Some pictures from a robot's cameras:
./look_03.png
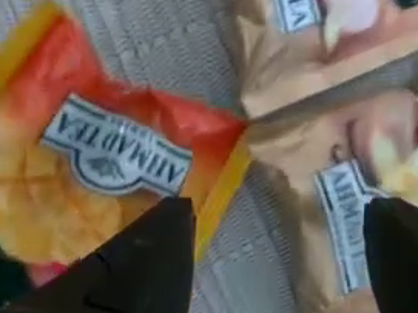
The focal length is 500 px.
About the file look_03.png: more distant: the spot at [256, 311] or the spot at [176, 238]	spot at [256, 311]
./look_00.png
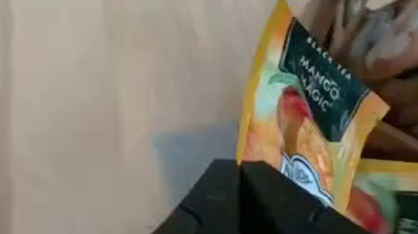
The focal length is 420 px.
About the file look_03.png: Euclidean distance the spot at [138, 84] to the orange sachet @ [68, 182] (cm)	2.6
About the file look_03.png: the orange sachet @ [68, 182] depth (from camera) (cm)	10.9
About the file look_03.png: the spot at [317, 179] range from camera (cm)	12.0
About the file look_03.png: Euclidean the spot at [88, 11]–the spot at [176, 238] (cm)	5.6
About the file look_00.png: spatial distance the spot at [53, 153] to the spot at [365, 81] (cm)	13.5
